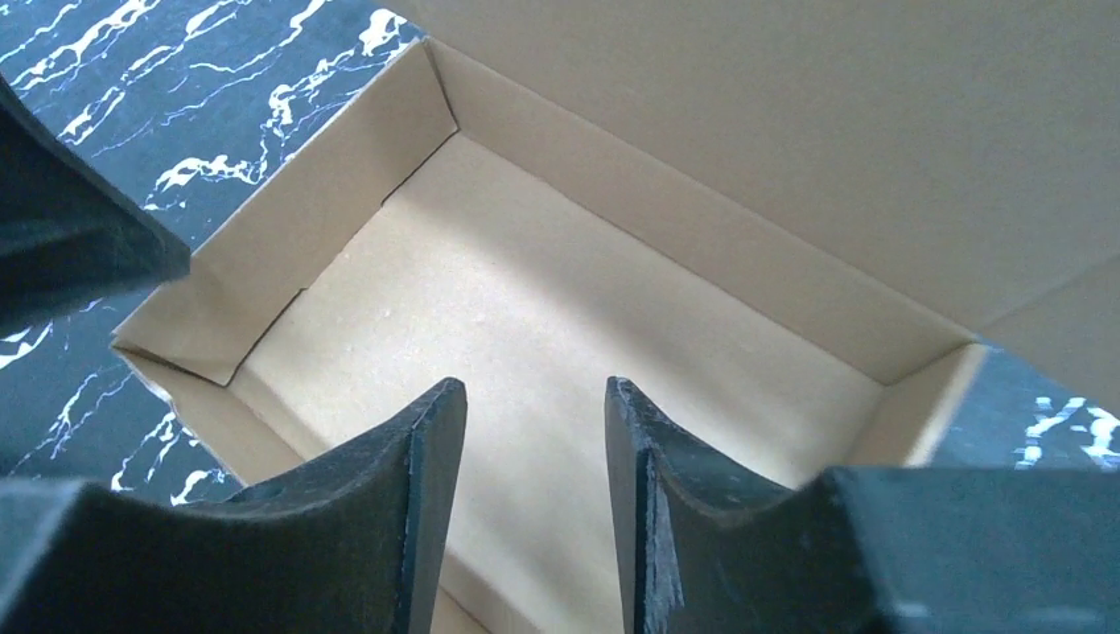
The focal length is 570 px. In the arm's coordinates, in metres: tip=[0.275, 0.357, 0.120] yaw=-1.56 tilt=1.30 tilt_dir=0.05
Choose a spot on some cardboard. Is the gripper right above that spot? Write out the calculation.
Cardboard: pixel (476, 243)
Spot straight below the gripper: (570, 464)
Gap right in the image ≈ -0.045 m
Gap up in the image ≈ 0.108 m
Image right, in the arm's axes = (cos(yaw), sin(yaw)) = (cos(-1.56), sin(-1.56)) = (0.011, -1.000)
Image up, in the arm's axes = (-sin(yaw), cos(yaw)) = (1.000, 0.011)
Move = gap right * image right + gap up * image up = -0.045 * (0.011, -1.000) + 0.108 * (1.000, 0.011) = (0.108, 0.046) m
New position = tip + move = (0.275, 0.357) + (0.108, 0.046) = (0.383, 0.403) m
Distance to move = sqrt(0.108^2 + 0.046^2) = 0.117 m
Lined up (within 0.02 m)? 0.117 >= 0.02, so no
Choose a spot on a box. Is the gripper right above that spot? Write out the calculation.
Box: pixel (511, 241)
Spot straight below the gripper: (570, 464)
Gap right in the image ≈ -0.027 m
Gap up in the image ≈ 0.109 m
Image right, in the arm's axes = (cos(yaw), sin(yaw)) = (cos(-1.56), sin(-1.56)) = (0.011, -1.000)
Image up, in the arm's axes = (-sin(yaw), cos(yaw)) = (1.000, 0.011)
Move = gap right * image right + gap up * image up = -0.027 * (0.011, -1.000) + 0.109 * (1.000, 0.011) = (0.109, 0.028) m
New position = tip + move = (0.275, 0.357) + (0.109, 0.028) = (0.384, 0.385) m
Distance to move = sqrt(0.109^2 + 0.028^2) = 0.113 m
Lined up (within 0.02 m)? 0.113 >= 0.02, so no
